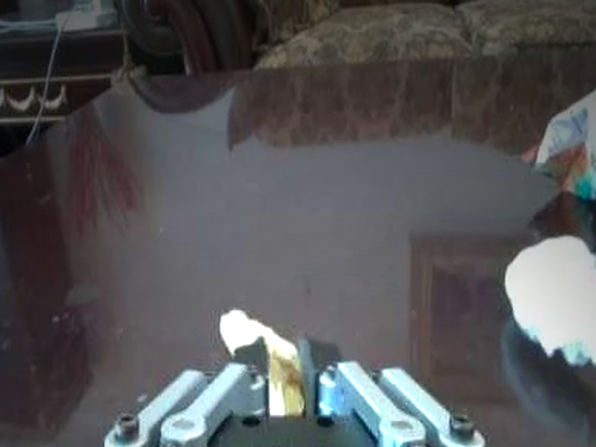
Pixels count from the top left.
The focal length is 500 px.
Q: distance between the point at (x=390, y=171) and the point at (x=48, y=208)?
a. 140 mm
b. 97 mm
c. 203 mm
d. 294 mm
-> d
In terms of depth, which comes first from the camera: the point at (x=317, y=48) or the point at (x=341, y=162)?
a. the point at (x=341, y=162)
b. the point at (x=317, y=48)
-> a
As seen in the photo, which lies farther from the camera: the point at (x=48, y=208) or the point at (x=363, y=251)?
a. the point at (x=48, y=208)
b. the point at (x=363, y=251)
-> a
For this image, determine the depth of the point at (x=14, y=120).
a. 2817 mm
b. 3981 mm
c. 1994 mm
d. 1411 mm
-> d
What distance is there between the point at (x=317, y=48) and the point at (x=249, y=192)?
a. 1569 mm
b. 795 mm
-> b
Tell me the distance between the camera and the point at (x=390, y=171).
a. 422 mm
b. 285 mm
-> a
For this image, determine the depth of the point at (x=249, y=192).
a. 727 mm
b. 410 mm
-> b
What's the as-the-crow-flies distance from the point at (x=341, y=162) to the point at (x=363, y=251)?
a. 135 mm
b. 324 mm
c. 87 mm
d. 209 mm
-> a
